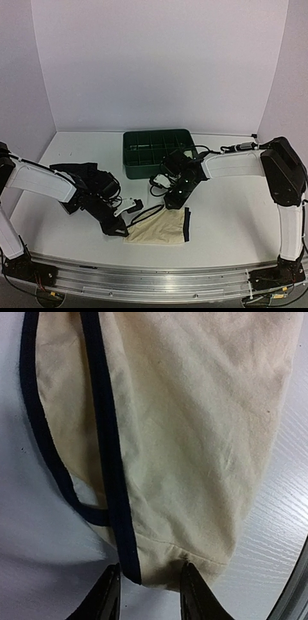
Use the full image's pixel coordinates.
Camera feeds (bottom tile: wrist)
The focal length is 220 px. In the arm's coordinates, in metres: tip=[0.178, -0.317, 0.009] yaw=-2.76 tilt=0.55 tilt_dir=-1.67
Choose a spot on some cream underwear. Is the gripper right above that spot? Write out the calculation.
Cream underwear: at (196, 440)
Where the gripper would land: (150, 575)
Error right in the picture ≈ 0.021 m
Error up in the picture ≈ 0.063 m
Picture right, in the arm's axes = (cos(yaw), sin(yaw)) = (cos(-2.76), sin(-2.76)) = (-0.928, -0.372)
Picture up, in the arm's axes = (-sin(yaw), cos(yaw)) = (0.372, -0.928)
Move = error right * picture right + error up * picture up = 0.021 * (-0.928, -0.372) + 0.063 * (0.372, -0.928) = (0.004, -0.066) m
Target = tip + move = (0.178, -0.317) + (0.004, -0.066) = (0.182, -0.383) m
Length of the move = sqrt(0.004^2 + (-0.066)^2) = 0.066 m
Lined up (within 0.02 m)? 0.066 >= 0.02, so no
